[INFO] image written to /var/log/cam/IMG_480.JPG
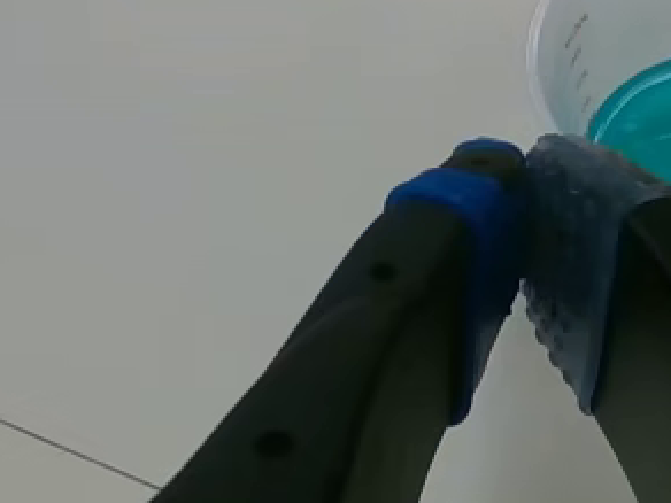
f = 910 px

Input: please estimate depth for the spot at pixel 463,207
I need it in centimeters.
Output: 9.5
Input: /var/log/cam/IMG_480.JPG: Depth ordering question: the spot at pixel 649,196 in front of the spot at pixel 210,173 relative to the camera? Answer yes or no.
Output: Yes.
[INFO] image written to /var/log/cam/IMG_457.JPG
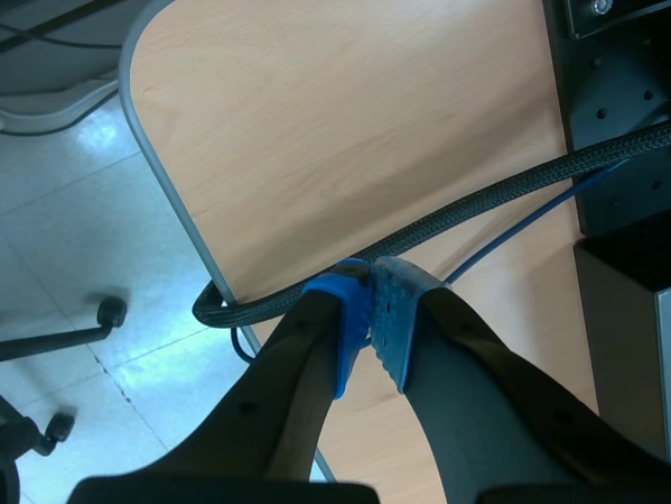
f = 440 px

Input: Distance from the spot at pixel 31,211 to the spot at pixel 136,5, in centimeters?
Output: 66.3
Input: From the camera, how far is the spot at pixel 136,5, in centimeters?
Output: 47.2
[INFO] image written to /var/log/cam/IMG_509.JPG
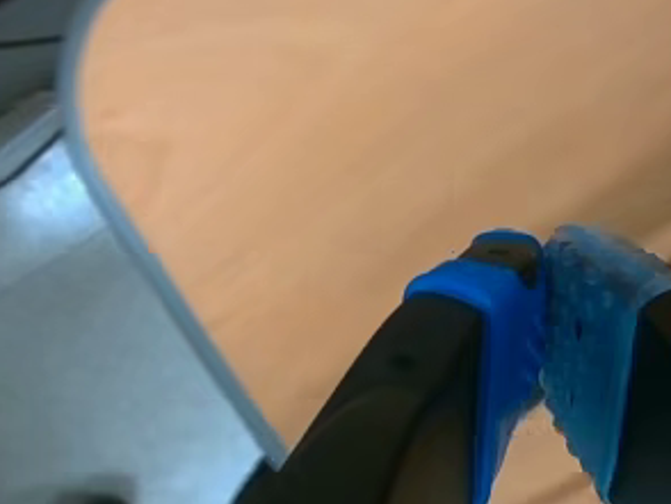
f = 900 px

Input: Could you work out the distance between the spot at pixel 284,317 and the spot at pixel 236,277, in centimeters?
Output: 2.1
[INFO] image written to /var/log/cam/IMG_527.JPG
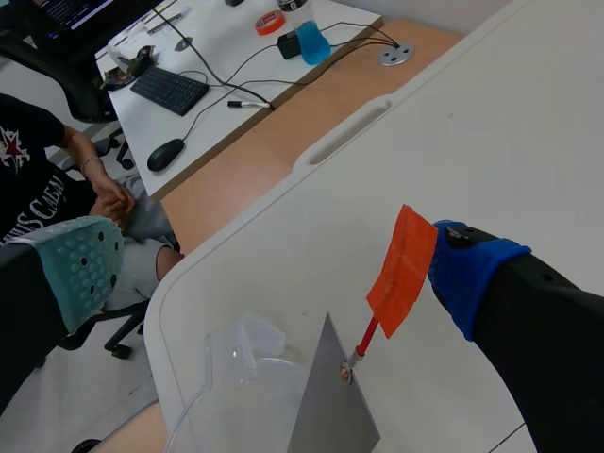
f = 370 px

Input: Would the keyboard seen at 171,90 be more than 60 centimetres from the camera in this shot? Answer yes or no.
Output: Yes.
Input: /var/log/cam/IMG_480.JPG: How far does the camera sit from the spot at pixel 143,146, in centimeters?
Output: 32.6
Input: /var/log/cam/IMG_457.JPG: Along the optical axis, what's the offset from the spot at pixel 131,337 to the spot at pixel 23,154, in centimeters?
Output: -16.5
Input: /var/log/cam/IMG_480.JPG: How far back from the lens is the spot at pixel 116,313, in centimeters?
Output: 30.3
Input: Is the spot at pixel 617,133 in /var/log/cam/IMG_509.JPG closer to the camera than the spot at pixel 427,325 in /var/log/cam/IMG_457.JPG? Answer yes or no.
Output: No.
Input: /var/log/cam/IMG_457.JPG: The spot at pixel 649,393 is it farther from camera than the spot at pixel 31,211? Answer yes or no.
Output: No.
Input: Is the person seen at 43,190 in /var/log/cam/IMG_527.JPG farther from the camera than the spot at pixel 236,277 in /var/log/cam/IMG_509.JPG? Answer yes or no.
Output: Yes.
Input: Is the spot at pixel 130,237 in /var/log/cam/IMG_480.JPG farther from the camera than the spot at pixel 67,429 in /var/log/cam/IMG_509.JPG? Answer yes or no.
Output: No.
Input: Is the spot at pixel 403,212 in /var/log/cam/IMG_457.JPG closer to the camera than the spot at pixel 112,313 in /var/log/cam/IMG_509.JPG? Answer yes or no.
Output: Yes.
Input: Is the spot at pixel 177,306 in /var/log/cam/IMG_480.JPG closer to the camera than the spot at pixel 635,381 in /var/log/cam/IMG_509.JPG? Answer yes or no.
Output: No.
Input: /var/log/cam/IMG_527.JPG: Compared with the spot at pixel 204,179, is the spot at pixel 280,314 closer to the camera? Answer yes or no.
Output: Yes.
